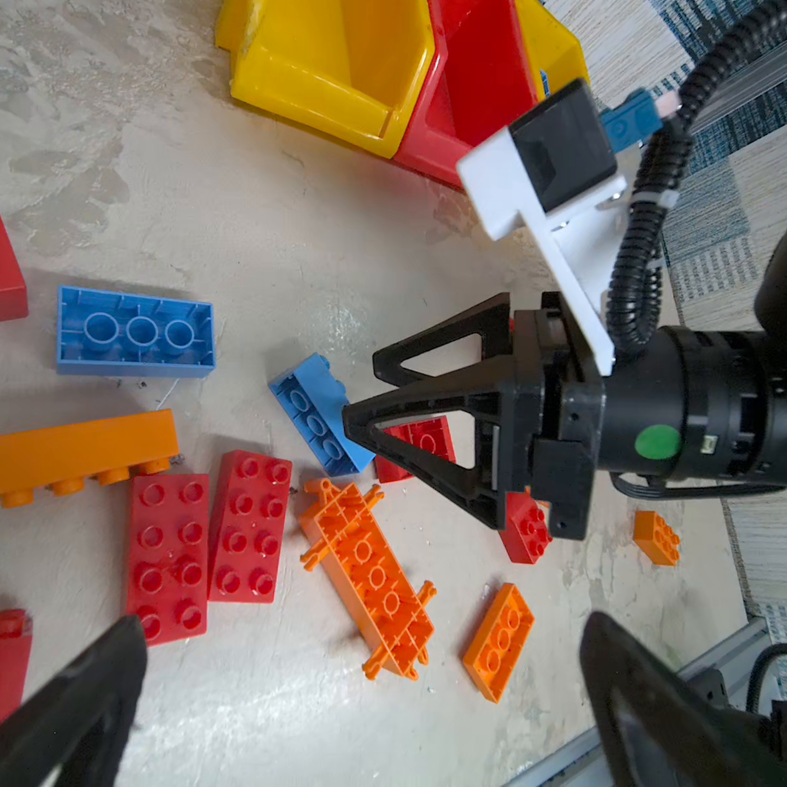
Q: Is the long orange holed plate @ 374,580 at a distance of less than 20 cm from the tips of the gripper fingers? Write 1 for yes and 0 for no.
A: 1
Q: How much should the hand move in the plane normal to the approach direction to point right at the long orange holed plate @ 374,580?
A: right: 0.5 cm / down: 11.2 cm
